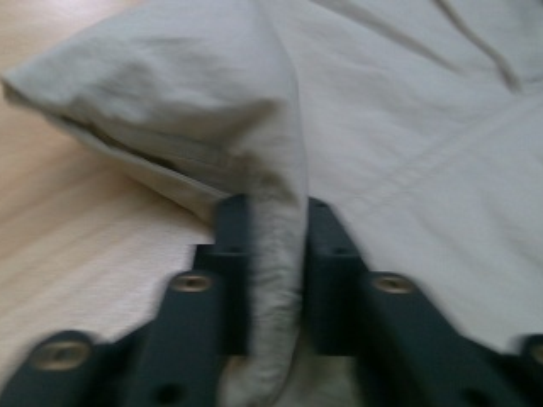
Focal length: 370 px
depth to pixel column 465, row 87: 174 mm.
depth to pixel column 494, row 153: 148 mm.
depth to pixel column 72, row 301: 100 mm.
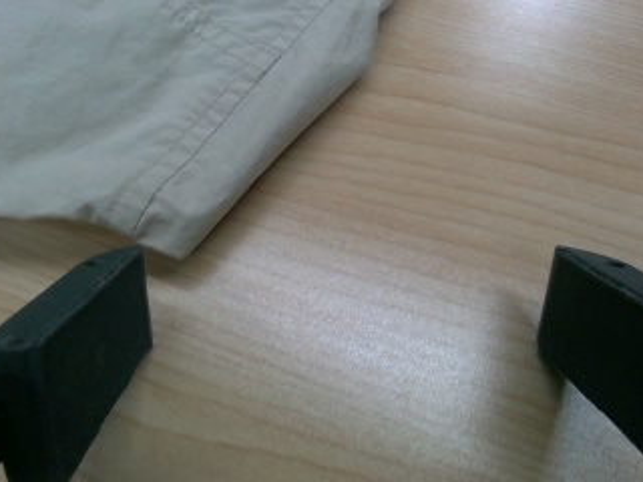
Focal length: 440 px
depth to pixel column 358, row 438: 89 mm.
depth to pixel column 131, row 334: 78 mm.
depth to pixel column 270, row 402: 92 mm.
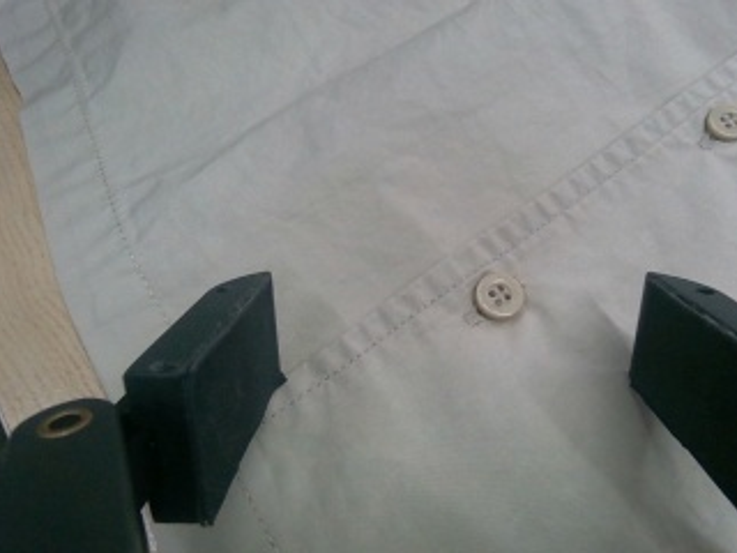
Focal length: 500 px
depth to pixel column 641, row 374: 102 mm.
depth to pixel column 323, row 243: 167 mm.
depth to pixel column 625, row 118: 167 mm.
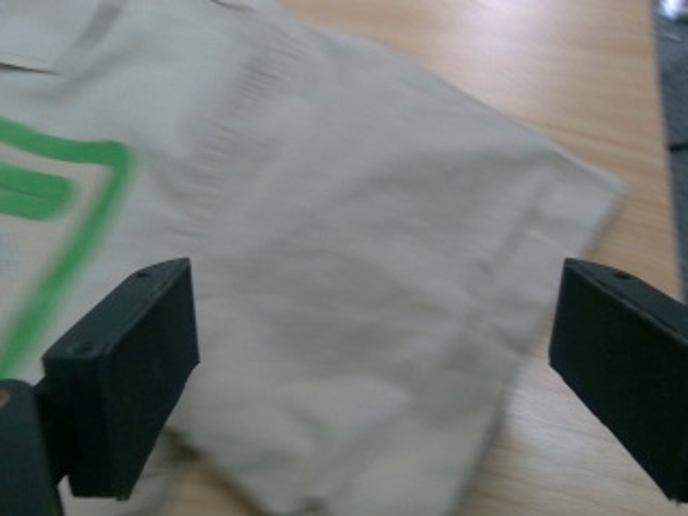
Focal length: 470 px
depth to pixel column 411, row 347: 128 mm.
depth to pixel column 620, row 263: 141 mm.
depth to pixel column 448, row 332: 130 mm.
